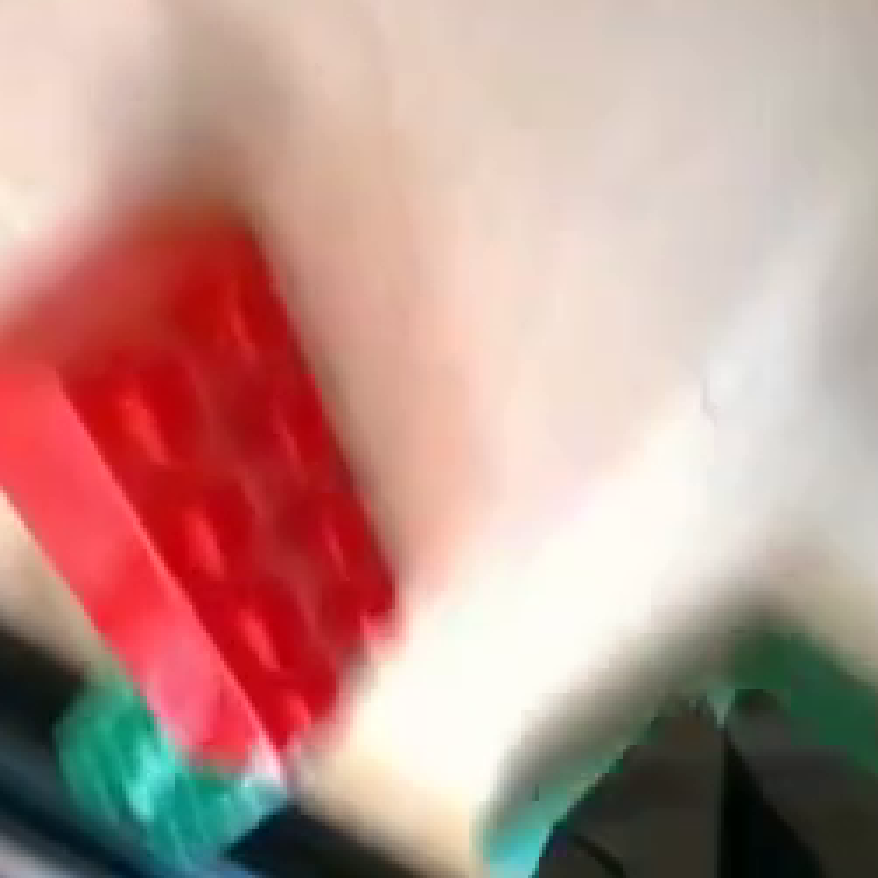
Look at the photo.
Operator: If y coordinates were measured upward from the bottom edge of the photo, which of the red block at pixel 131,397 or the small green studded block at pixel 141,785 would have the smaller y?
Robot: the small green studded block
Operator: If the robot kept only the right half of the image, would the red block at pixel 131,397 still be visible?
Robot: no
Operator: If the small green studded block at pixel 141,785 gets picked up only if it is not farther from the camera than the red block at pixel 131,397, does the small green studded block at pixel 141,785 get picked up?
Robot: no
